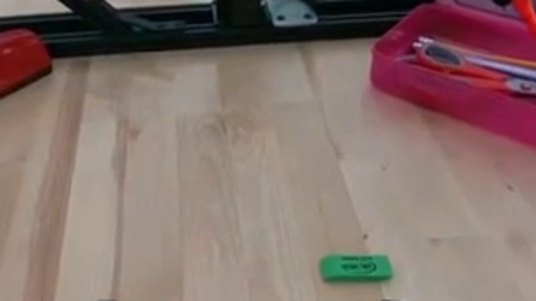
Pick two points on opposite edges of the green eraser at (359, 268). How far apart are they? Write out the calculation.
Physical size ≈ 5.0 cm
Edge pixels: (321, 268), (392, 268)
Size in pixels = 392 − 321 = 71 px
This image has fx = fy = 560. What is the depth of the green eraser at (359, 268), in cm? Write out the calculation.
Distance = focal length × physical size ÷ size in pixels = 560 × 5.0 ÷ 71 = 39.4 cm
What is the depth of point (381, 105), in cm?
54.3
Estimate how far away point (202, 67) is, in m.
0.61
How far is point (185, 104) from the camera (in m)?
0.56
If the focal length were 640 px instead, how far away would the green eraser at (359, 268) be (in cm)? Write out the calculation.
Distance = focal length × physical size ÷ size in pixels = 640 × 5.0 ÷ 71 = 45.1 cm
